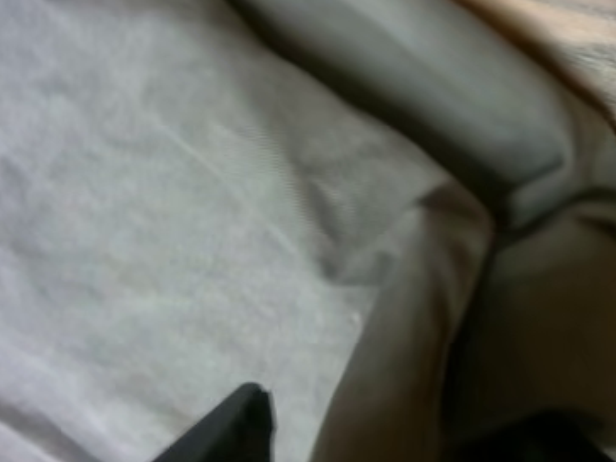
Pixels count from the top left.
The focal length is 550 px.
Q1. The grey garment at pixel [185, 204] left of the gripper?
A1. Yes.

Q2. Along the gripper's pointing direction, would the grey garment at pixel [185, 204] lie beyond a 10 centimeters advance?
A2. No.

